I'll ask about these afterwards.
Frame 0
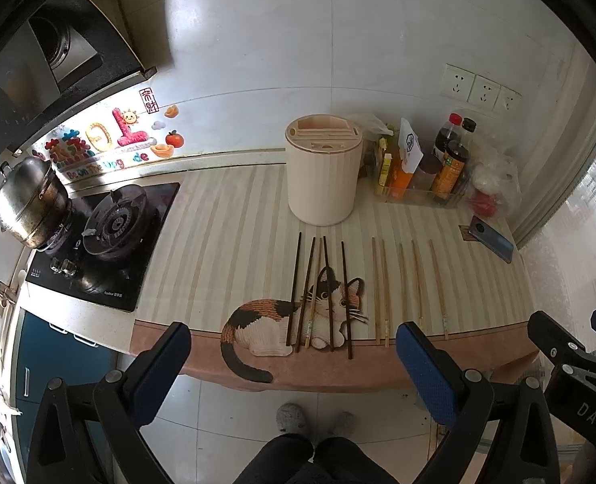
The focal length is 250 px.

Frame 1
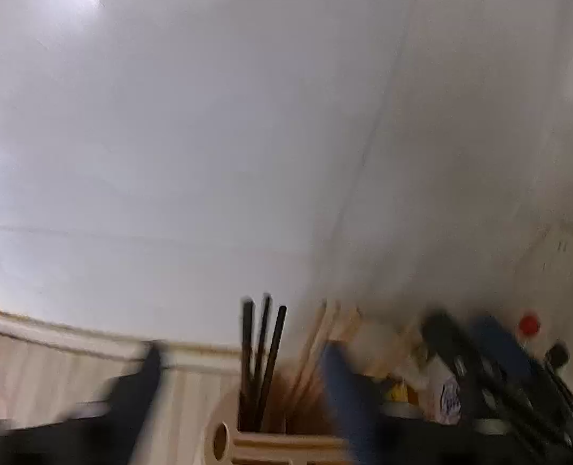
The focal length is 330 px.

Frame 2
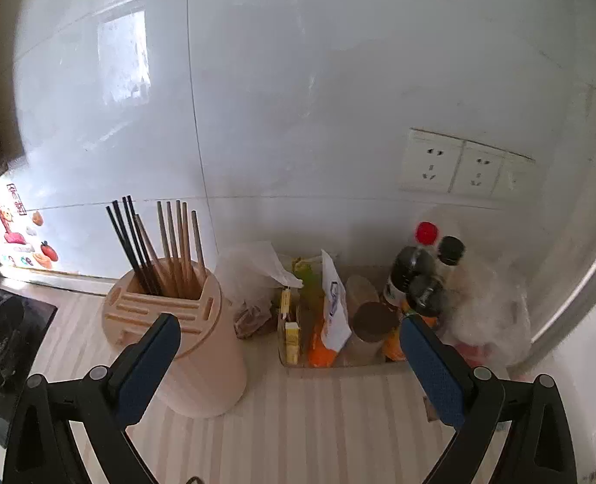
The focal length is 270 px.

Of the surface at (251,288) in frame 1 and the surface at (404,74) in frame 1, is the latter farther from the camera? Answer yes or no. no
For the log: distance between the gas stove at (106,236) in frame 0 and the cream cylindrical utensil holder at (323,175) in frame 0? Estimated: 57.2 centimetres.
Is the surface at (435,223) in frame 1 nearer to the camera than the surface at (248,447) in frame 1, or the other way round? That would be the surface at (248,447) in frame 1.
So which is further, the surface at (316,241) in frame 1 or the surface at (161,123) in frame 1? The surface at (316,241) in frame 1 is further away.
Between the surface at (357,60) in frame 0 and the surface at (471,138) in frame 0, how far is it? My estimate is 30.5 centimetres.
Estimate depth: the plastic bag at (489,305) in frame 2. 29.7 centimetres or so.
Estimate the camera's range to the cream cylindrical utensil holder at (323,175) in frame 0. Looks like 41.1 centimetres.
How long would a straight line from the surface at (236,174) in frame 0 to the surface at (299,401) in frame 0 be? roughly 97.0 centimetres
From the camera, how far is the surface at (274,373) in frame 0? 38.1 centimetres or so.
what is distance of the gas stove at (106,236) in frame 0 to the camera Its depth is about 51.3 centimetres.
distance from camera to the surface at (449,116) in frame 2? Close to 25.4 centimetres.
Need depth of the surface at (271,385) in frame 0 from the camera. Around 38.2 centimetres.
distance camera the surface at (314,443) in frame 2 I'd say 29.4 centimetres.
